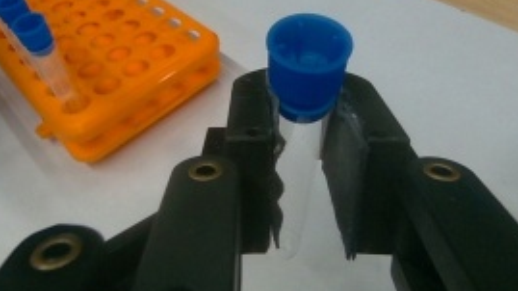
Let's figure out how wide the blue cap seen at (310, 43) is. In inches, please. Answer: ~0.5 in
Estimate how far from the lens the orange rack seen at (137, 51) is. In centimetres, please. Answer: ~29.6 cm
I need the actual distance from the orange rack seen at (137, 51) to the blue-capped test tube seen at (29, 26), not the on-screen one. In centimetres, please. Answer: ~8.9 cm
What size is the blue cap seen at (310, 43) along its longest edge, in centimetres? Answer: ~1.9 cm
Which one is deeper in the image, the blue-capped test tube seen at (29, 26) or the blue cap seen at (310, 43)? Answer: The blue-capped test tube
